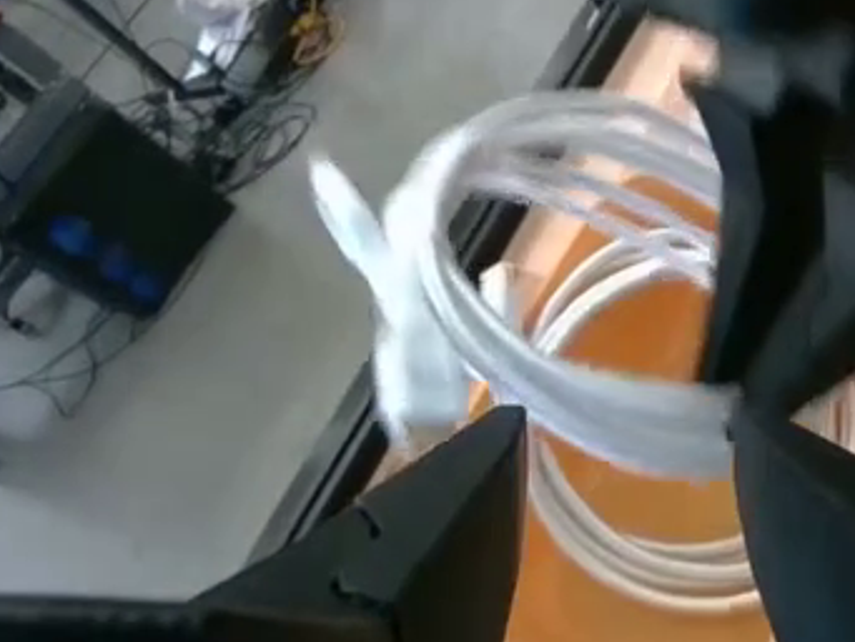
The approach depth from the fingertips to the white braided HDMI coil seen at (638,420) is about 2.9 in.
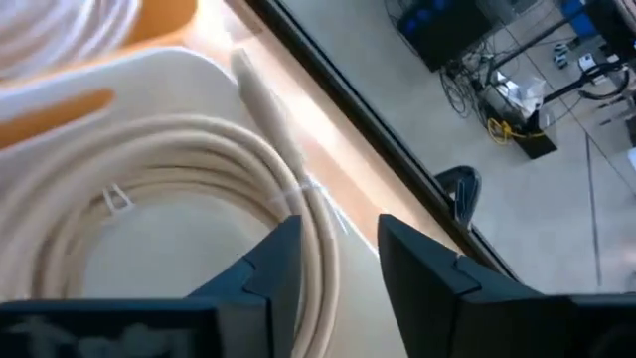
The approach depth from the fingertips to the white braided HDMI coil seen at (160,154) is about 1.3 in.
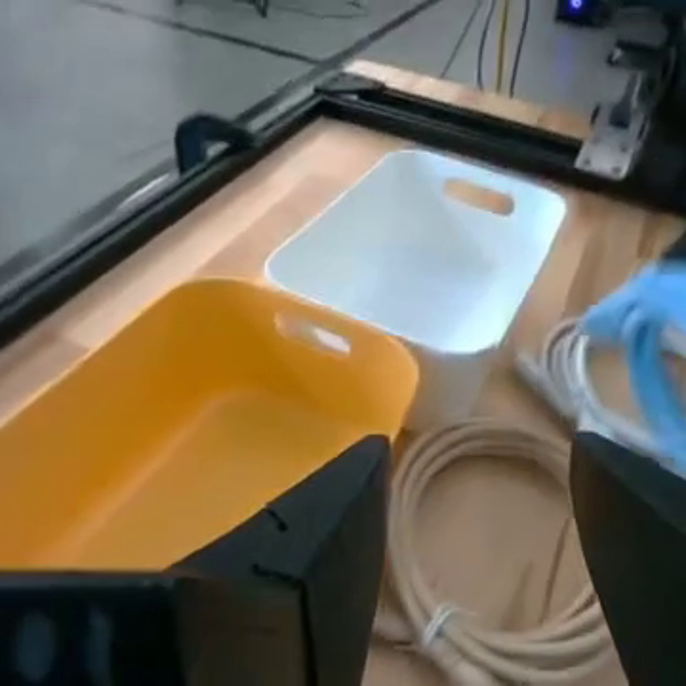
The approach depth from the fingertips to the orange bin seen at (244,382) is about 9.8 in.
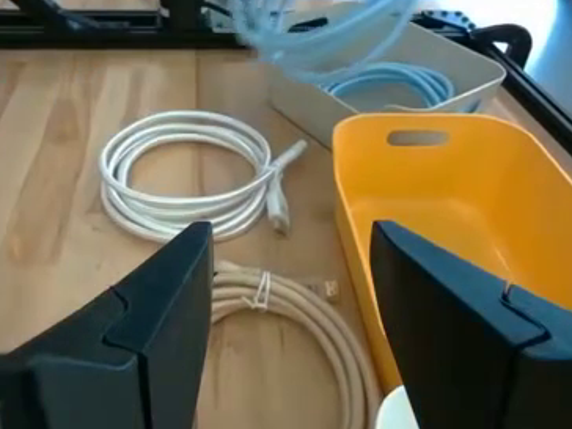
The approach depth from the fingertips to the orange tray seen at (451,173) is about 10.7 in.
